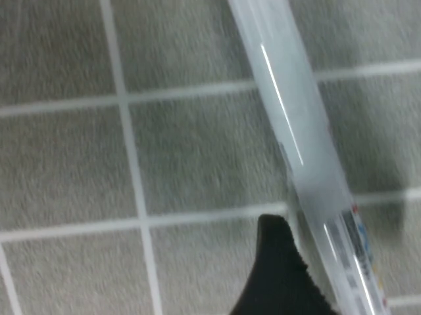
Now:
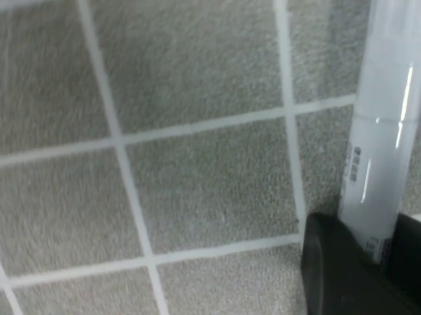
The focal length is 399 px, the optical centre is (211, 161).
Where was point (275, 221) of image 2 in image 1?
[266, 189]
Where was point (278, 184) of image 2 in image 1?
[272, 153]
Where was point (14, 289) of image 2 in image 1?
[3, 244]
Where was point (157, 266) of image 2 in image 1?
[150, 228]
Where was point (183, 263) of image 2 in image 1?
[175, 226]
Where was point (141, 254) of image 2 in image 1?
[136, 215]
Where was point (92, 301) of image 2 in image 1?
[82, 261]
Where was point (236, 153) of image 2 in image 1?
[234, 120]
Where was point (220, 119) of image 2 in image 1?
[222, 84]
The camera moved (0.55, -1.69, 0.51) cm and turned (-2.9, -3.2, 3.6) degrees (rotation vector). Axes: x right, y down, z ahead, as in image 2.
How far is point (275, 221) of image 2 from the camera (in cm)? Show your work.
Same point in image 1: (266, 189)
Lens distortion: small
With the camera's turn undone = (266, 189) rotated by (2.9, 3.2, -3.6) degrees = (290, 165)
Shift in y = 165 - 221 = -56 px
Pixels from centre = 165 - 161 = 4 px
Depth = (focal length * move down - pixels from centre * move ahead) / shift = (399 * (-1.69) - 4 * 0.51) / (-56) = (-674.31 - 2.04) / (-56) = -676.35 / (-56) = 12.1 cm
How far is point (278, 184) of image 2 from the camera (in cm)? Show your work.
Same point in image 1: (272, 153)
Lens distortion: small
With the camera's turn undone = (272, 153) rotated by (2.9, 3.2, -3.6) degrees = (294, 128)
Shift in y = 128 - 184 = -56 px
Pixels from centre = 128 - 161 = -33 px
Depth = (focal length * move down - pixels from centre * move ahead) / shift = (399 * (-1.69) - (-33) * 0.51) / (-56) = (-674.31 - (-16.83)) / (-56) = -657.48 / (-56) = 11.7 cm
